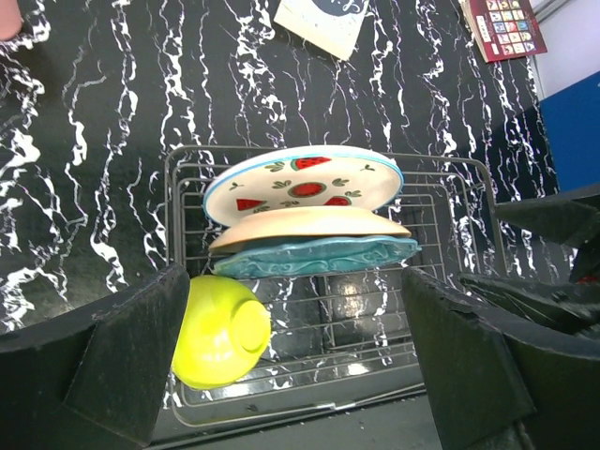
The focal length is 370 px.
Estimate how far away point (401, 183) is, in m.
0.362
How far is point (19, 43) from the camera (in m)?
0.415
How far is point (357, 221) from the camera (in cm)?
29.4
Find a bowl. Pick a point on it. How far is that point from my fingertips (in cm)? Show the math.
Where the fingertips would meet: at (296, 276), depth ≈ 14.9 cm
Bowl: at (226, 327), depth ≈ 32.0 cm
Ahead = object depth - fingertip depth = 32.0 - 14.9 = 17.1 cm
Right of the fingertips ≈ -6.4 cm
Down from the fingertips ≈ 6.8 cm
Distance = sqrt(ahead^2 + right^2 + down^2) = sqrt(17.1^2 + (-6.4)^2 + 6.8^2) = 19.5 cm
